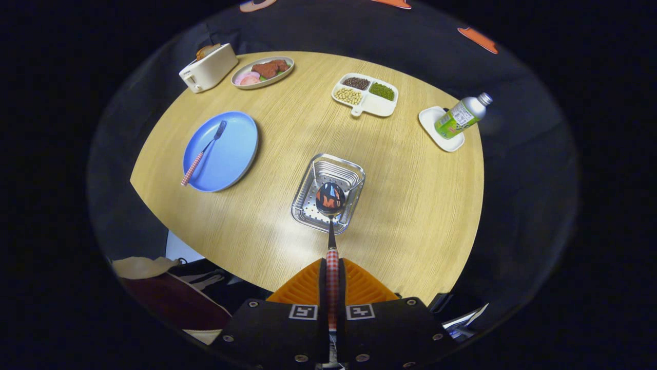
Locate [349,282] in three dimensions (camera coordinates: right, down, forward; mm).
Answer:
(12, 69, 96)

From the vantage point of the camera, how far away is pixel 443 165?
1.068 ft

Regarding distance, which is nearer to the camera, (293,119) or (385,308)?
(385,308)

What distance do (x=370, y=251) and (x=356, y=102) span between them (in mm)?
358

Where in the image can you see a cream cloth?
(143, 267)

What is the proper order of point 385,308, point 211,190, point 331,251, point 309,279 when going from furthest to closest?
1. point 211,190
2. point 331,251
3. point 309,279
4. point 385,308

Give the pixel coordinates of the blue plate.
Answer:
(231, 159)

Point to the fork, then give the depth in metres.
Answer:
(205, 149), 0.280 metres

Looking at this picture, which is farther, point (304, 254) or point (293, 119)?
point (293, 119)

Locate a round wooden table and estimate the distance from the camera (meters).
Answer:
(400, 205), 0.304 meters

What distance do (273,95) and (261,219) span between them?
339 millimetres

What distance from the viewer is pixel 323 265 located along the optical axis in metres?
0.123

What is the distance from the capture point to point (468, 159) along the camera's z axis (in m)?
0.333

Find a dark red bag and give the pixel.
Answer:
(169, 303)

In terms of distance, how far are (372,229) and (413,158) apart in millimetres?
194

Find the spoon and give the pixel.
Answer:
[331, 205]

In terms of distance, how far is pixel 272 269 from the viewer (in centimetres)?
27.1

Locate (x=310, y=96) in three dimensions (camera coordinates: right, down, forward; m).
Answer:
(-0.052, -0.261, 0.340)

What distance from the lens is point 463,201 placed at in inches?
12.32

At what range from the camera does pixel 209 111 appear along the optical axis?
0.322 m

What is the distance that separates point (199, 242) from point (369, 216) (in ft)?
1.214

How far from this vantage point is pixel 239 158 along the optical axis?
29.6cm

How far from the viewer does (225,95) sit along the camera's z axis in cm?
33.5
